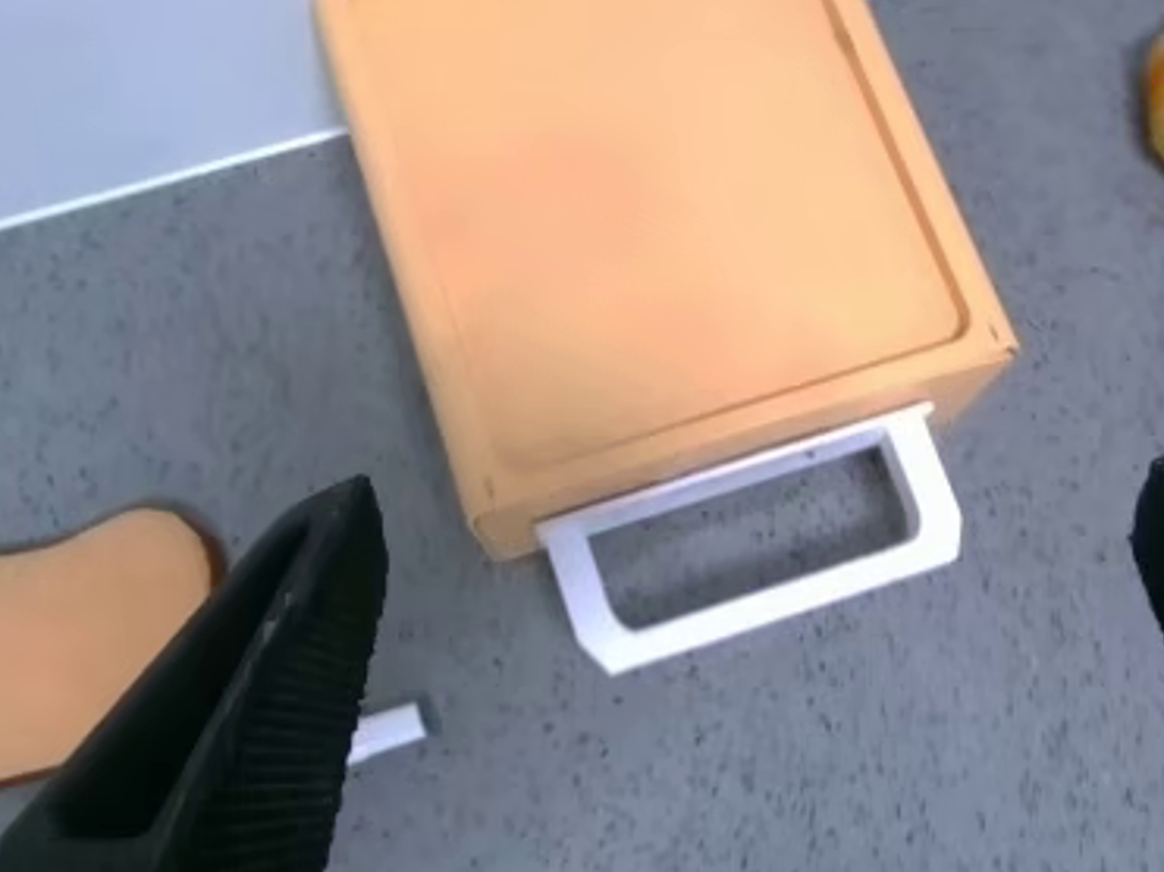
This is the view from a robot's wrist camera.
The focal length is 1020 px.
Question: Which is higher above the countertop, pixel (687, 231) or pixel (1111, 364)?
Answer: pixel (687, 231)

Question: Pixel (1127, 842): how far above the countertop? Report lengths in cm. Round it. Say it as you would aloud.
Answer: zero centimetres

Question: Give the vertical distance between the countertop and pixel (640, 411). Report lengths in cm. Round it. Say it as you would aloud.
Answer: seven centimetres

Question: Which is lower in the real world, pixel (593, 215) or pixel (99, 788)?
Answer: pixel (593, 215)

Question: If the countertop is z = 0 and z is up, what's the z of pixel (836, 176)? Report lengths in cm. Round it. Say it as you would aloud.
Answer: seven centimetres

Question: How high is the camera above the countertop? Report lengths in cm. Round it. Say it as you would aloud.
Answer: thirty-nine centimetres

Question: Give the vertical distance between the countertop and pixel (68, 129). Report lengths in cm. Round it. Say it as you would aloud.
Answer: four centimetres

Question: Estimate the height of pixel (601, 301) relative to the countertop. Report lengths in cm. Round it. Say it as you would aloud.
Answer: seven centimetres

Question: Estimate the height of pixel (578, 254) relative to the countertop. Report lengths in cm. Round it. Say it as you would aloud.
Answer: seven centimetres

